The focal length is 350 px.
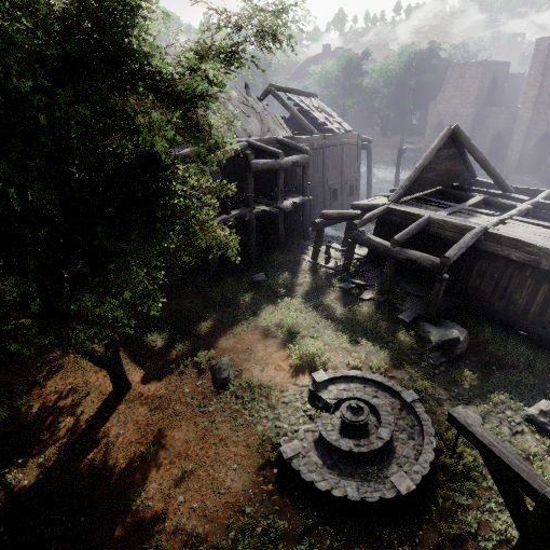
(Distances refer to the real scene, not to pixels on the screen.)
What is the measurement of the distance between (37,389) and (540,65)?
46.1 metres

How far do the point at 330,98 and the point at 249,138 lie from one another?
39.3 meters

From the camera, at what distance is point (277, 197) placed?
1887 cm

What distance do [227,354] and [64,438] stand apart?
5.16m

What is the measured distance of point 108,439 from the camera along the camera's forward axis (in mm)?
9358

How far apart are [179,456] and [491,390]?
9.58 metres

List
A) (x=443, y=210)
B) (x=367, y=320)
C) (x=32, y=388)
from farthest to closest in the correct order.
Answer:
1. (x=443, y=210)
2. (x=367, y=320)
3. (x=32, y=388)

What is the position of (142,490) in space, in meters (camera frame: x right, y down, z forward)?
(-3.12, 5.12, 8.12)

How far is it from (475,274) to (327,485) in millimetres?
10479

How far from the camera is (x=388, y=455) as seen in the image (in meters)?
8.24

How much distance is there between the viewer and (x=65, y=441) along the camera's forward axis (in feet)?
30.8

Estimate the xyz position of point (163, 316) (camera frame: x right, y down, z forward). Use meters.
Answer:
(-4.48, 1.72, 14.20)

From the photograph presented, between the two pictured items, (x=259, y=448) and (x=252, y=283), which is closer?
(x=259, y=448)

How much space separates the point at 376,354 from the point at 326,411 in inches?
132

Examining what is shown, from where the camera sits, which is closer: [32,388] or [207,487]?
[207,487]

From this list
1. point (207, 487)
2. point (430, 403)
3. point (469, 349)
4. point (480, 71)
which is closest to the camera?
point (207, 487)

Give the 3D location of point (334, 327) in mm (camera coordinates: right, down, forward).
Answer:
(2408, 2108, 13540)

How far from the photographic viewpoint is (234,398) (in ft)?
34.3

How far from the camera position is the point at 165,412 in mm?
10093

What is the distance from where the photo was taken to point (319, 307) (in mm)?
14594

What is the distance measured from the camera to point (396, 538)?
6951mm

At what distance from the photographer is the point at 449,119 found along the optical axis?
41.6m
